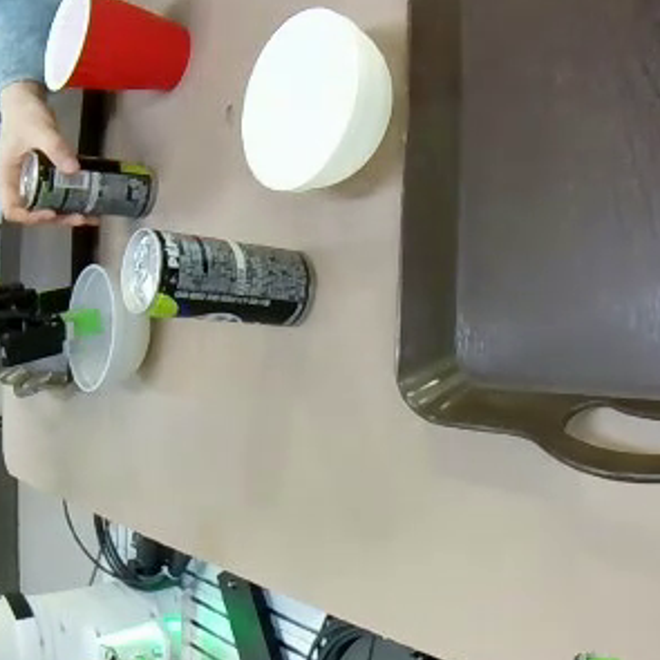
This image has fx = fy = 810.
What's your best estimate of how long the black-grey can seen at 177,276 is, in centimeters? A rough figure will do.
12 centimeters, roughly.
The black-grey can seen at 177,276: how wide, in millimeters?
48 millimeters
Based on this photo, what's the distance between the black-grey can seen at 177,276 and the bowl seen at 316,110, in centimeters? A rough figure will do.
It's about 12 centimeters.
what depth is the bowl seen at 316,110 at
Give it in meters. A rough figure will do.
It's about 0.43 meters away.
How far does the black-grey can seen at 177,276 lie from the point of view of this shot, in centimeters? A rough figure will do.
Looks like 45 centimeters.
